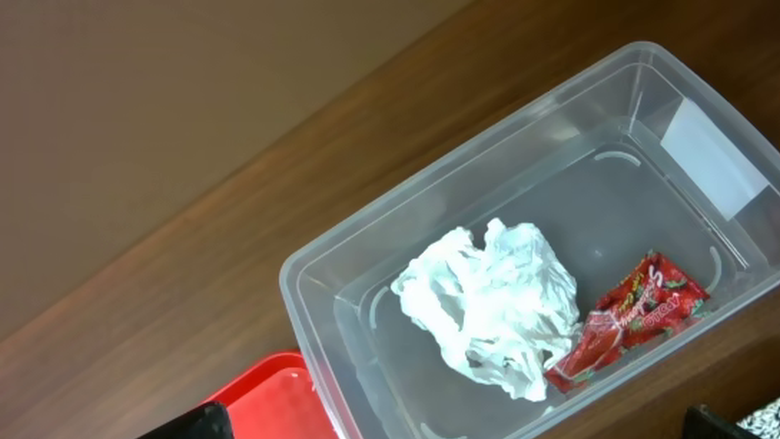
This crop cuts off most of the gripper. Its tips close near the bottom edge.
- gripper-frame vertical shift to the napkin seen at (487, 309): Down: 115 mm
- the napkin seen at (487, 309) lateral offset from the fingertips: Right: 24 mm
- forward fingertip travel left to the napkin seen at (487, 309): 238 mm
